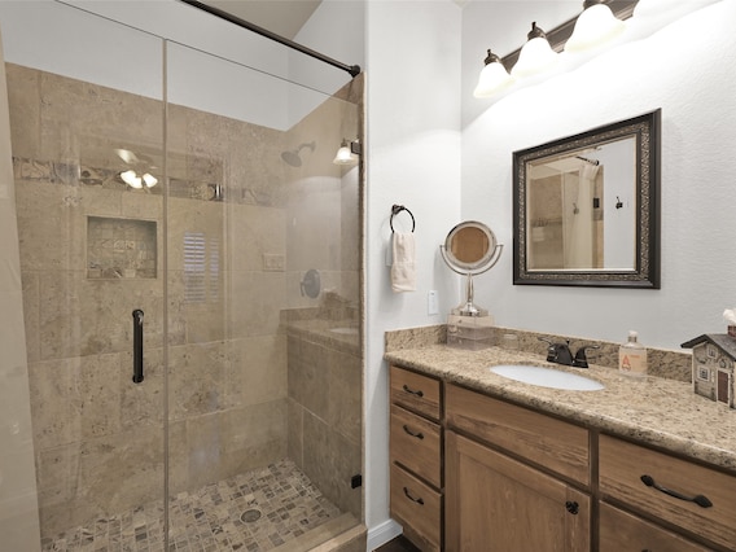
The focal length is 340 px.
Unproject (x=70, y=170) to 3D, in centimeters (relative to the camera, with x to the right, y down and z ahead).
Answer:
(-123, -43, 132)

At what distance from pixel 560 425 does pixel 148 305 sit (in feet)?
5.44

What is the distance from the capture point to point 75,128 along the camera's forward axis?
1.31 meters

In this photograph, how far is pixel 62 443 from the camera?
139cm

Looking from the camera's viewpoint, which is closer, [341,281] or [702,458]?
[702,458]

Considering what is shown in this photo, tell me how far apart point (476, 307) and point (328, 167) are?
1.04 metres

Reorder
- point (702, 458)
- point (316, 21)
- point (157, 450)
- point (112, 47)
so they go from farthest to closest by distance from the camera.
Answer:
point (316, 21), point (157, 450), point (112, 47), point (702, 458)

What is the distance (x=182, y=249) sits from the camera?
1.47 metres

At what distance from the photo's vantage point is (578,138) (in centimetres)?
151

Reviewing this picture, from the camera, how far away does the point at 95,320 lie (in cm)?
143

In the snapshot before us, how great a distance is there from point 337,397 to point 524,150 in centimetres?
153

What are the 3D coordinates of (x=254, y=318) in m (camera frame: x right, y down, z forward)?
(-0.58, 0.21, 1.67)

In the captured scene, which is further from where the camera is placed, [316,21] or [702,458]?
[316,21]

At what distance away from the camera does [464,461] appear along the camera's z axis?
1.28 metres

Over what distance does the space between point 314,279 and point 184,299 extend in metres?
0.61

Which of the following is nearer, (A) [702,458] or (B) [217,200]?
(A) [702,458]

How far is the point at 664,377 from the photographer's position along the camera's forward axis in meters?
1.27

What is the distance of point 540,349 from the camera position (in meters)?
1.63

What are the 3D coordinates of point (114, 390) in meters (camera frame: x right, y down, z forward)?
(-1.19, 0.54, 1.51)

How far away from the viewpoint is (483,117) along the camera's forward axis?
186 cm

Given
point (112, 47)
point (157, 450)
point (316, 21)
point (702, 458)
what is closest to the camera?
point (702, 458)

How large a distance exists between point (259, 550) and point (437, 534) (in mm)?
777

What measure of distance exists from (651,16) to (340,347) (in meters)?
1.83
